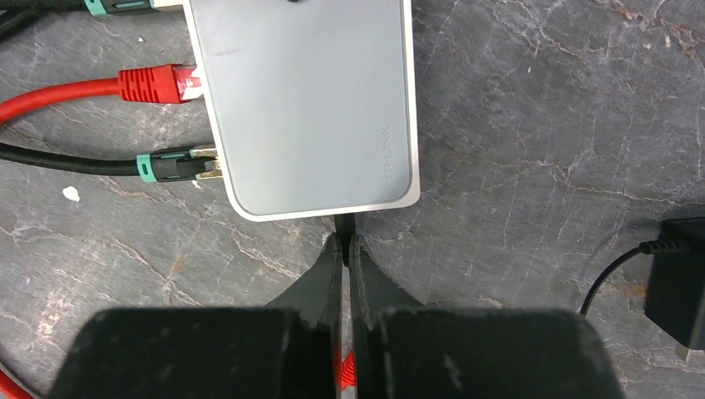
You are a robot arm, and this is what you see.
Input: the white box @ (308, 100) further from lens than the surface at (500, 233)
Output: No.
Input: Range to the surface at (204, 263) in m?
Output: 0.164
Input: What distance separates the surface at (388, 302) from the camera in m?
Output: 0.079
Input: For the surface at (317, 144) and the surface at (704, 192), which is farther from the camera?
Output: surface at (704, 192)
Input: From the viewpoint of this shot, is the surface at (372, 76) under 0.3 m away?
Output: Yes.
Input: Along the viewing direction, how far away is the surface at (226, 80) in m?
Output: 0.114
